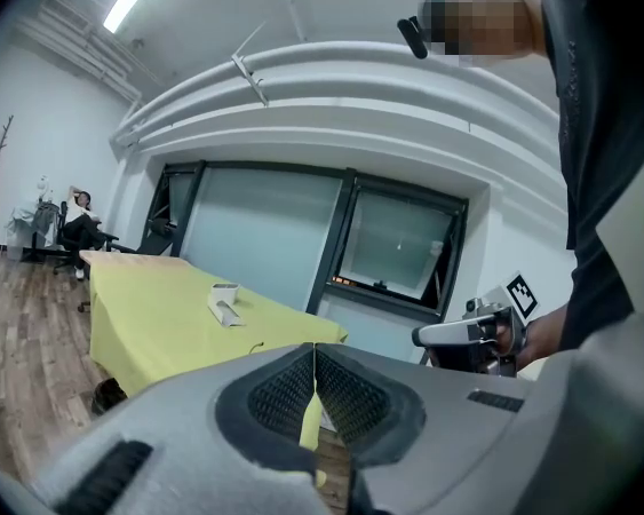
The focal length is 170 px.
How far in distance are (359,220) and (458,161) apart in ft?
2.813

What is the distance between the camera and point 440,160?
35.48 inches

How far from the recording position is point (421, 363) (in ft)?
3.573

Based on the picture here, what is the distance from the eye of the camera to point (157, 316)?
399 millimetres

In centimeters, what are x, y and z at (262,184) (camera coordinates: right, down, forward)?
(-56.3, -69.8, 152.2)

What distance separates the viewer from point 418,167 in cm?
99.7

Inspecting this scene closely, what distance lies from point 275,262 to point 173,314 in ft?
3.264

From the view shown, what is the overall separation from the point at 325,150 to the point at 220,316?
1198 millimetres

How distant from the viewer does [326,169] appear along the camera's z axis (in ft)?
4.475

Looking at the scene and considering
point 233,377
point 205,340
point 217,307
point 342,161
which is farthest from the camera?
point 342,161

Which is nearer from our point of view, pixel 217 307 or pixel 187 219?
pixel 217 307

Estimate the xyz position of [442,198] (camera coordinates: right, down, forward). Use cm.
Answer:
(92.0, -44.9, 114.4)

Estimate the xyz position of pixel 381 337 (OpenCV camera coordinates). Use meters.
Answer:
(0.460, 0.608, 1.223)

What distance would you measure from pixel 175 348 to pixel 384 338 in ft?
4.252

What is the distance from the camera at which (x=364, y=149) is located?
3.267ft

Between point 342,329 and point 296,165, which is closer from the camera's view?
point 342,329

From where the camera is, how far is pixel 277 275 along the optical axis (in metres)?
1.420

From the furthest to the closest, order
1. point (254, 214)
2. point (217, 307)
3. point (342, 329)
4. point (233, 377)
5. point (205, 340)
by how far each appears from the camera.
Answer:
point (254, 214)
point (342, 329)
point (217, 307)
point (205, 340)
point (233, 377)

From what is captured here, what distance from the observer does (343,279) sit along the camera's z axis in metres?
1.482

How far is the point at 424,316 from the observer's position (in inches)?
44.30

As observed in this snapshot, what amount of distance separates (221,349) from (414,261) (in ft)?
4.807

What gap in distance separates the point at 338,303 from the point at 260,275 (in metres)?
0.711

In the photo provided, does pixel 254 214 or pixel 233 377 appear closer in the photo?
pixel 233 377
